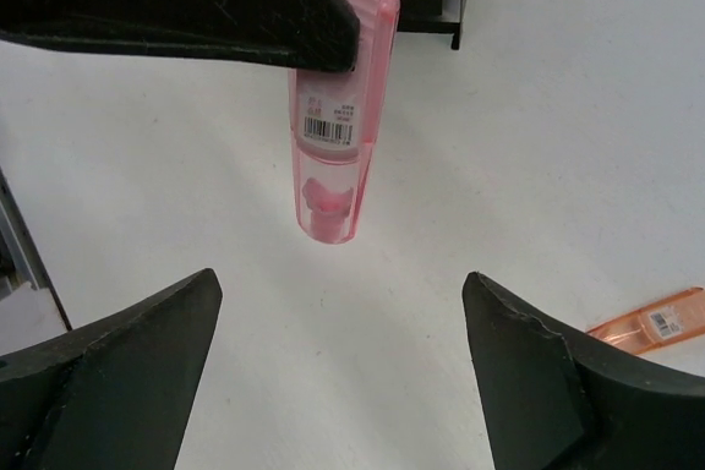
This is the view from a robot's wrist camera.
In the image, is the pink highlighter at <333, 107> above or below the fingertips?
In the image, the pink highlighter at <333, 107> is above the fingertips.

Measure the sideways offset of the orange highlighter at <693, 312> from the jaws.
Close to 0.203 meters right.

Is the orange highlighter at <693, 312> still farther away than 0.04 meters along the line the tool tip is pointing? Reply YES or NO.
YES

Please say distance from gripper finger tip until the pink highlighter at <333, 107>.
0.055 meters in a straight line.

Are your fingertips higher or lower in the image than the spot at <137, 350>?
The fingertips are higher in the image.

